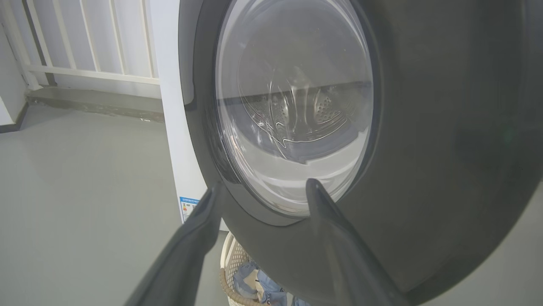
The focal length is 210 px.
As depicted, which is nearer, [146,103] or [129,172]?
[129,172]

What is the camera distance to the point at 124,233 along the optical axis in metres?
0.600

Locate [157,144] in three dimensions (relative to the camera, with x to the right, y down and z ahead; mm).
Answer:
(-592, -21, 1065)

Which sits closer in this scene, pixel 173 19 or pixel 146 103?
pixel 173 19

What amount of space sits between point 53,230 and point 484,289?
125.9 cm

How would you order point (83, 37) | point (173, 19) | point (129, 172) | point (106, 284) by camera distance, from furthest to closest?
point (83, 37) > point (129, 172) > point (106, 284) > point (173, 19)

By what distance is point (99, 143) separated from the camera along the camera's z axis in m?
1.015

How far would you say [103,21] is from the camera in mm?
997

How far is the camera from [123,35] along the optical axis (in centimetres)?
103.0

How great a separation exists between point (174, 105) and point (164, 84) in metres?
0.046

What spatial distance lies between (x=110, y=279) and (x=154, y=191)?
328 mm

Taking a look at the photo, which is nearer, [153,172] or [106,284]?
[106,284]

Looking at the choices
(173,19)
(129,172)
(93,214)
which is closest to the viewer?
(173,19)

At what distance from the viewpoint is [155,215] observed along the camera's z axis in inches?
26.42

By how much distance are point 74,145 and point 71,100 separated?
437 millimetres

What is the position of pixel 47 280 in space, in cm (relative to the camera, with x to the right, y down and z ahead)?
(-54.2, 32.0, 45.6)

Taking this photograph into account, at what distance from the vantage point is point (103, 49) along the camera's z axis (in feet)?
3.528

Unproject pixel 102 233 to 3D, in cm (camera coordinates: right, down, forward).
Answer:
(-49.8, 25.0, 59.1)

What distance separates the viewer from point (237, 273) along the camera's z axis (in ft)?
1.583

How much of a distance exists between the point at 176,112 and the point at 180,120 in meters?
0.019

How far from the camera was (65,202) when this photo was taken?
2.212ft

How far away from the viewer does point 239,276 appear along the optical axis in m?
0.477

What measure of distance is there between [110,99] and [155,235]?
1.085m
